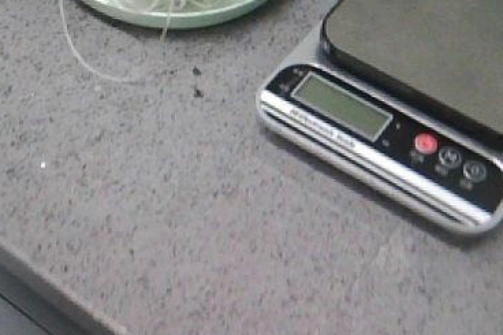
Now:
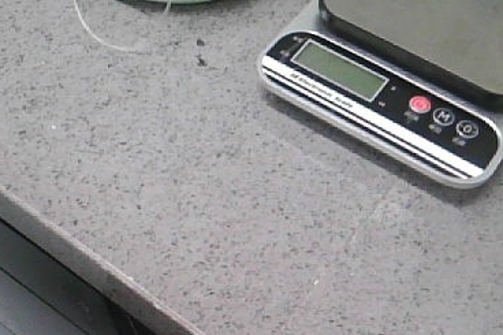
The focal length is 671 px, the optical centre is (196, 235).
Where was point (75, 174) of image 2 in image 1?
[66, 216]
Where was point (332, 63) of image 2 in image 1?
[334, 98]
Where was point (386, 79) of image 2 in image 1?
[390, 117]
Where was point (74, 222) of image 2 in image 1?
[64, 268]
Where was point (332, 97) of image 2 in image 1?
[334, 136]
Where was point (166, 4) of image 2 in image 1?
[161, 31]
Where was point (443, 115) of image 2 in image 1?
[450, 156]
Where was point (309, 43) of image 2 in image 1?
[310, 76]
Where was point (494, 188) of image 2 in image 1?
[502, 230]
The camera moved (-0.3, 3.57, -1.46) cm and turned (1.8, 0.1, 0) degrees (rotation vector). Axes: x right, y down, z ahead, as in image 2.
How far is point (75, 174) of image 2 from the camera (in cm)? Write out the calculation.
In image 1: (66, 216)
Lens distortion: small
Corrected for the turn = (66, 216) rotated by (-1.8, -0.1, 0) degrees = (65, 237)
Disparity in y = 237 - 174 = 63 px
Pixels from centre = 237 - 235 = 2 px
Depth = (focal length * move down - pixels from centre * move ahead) / disparity = (671 * 3.57 - 2 * (-1.46)) / 63 = (2395.47 - (-2.92)) / 63 = 2398.39 / 63 = 38.1 cm
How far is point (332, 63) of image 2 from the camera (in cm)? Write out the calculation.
In image 1: (334, 98)
Lens distortion: small
Corrected for the turn = (334, 98) rotated by (-1.8, -0.1, 0) degrees = (332, 120)
Disparity in y = 120 - 63 = 57 px
Pixels from centre = 120 - 235 = -115 px
Depth = (focal length * move down - pixels from centre * move ahead) / disparity = (671 * 3.57 - (-115) * (-1.46)) / 57 = (2395.47 - 167.9) / 57 = 2227.57 / 57 = 39.1 cm
